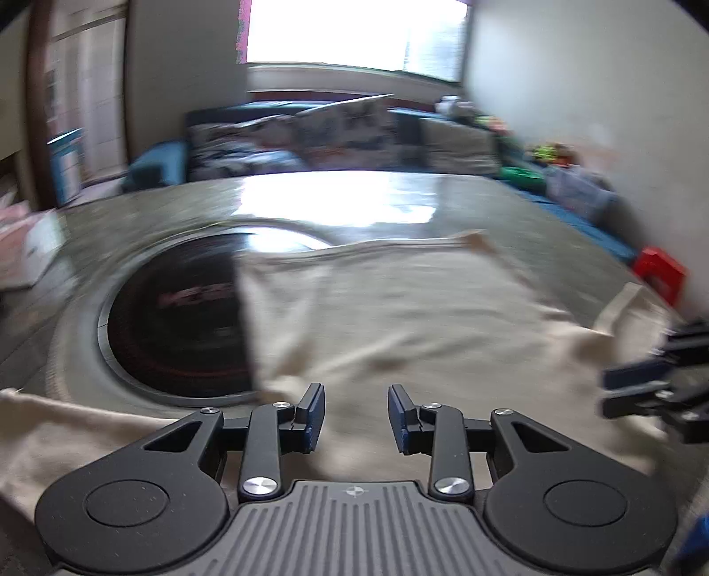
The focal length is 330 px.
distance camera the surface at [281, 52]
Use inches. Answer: 79.8 inches
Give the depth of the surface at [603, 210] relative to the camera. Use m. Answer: 1.533 meters
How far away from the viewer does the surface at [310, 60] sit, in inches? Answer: 84.6 inches
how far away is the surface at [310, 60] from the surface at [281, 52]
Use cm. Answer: 26.3 centimeters
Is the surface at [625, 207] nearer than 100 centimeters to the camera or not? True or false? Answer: False
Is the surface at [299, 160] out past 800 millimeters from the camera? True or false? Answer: True
